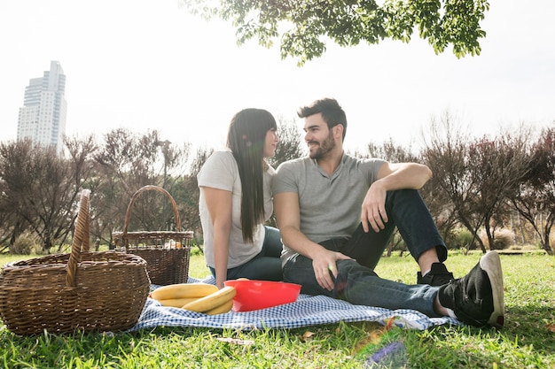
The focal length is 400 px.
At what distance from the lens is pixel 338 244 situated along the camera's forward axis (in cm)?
306

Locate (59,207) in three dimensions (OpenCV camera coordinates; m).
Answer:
(-9.95, 1.05, 18.48)

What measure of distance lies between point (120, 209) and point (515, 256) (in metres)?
15.3

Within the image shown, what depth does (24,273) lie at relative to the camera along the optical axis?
6.31 ft

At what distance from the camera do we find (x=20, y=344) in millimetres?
1862

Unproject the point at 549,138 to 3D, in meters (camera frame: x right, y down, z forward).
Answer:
(11.43, -1.94, 17.02)

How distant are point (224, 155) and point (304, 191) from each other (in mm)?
697

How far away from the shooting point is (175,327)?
83.0 inches

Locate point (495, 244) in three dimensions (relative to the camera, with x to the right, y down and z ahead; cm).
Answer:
(958, 265, 1781)

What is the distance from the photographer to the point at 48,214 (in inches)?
733

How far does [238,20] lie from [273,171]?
10.4ft

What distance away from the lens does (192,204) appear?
1784 cm

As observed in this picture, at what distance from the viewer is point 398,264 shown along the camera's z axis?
989cm

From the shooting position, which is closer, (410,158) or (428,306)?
(428,306)

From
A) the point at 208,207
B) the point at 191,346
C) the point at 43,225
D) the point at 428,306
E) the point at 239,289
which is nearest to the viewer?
the point at 191,346

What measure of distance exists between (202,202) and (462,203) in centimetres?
1446

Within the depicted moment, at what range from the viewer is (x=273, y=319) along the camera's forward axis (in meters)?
2.13

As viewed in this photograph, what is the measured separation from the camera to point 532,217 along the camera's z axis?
1827cm

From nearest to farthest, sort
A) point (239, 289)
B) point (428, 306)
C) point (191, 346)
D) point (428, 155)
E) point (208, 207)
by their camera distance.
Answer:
1. point (191, 346)
2. point (428, 306)
3. point (239, 289)
4. point (208, 207)
5. point (428, 155)

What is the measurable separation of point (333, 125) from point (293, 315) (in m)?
1.70

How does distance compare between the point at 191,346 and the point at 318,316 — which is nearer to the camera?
the point at 191,346

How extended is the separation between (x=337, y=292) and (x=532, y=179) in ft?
59.7
